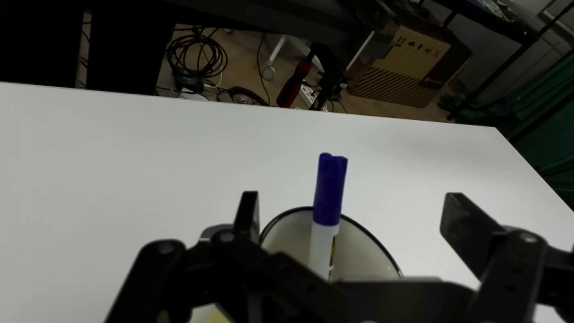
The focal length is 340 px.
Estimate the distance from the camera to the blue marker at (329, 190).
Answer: 0.185 metres
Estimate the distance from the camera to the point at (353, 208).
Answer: 0.350 metres
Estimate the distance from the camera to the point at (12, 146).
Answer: 0.231 metres
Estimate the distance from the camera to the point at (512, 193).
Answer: 0.554 metres
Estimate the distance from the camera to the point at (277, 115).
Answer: 0.395 metres
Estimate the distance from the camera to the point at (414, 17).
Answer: 2.095 metres
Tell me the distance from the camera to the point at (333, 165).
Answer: 0.182 metres
